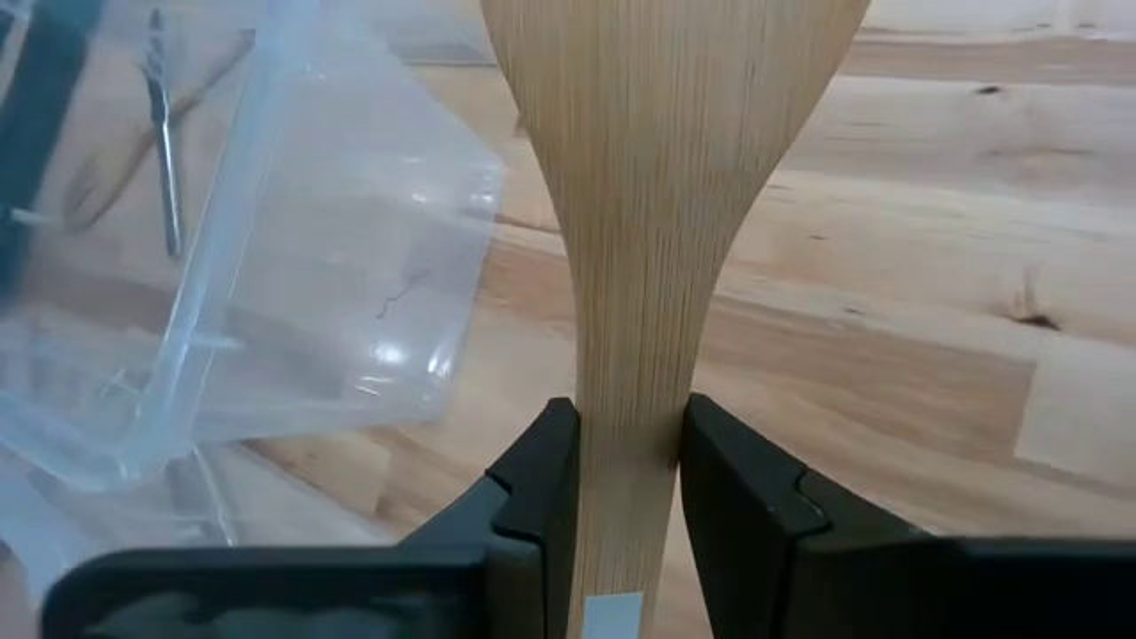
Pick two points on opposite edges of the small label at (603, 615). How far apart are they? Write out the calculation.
Physical span ≈ 1.1 cm
Edge pixels: (584, 615), (639, 615)
Span in pixels = 639 - 584 = 55 px
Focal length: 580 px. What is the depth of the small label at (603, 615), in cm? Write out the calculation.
Distance from the camera = focal length × physical span / span in pixels = 580 × 1.1 / 55 = 11.6 cm
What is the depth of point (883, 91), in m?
0.227
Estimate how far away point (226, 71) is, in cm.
43.2
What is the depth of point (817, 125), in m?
0.237
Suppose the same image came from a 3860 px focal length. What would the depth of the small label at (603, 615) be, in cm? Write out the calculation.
Distance from the camera = focal length × physical span / span in pixels = 3860 × 1.1 / 55 = 77.2 cm
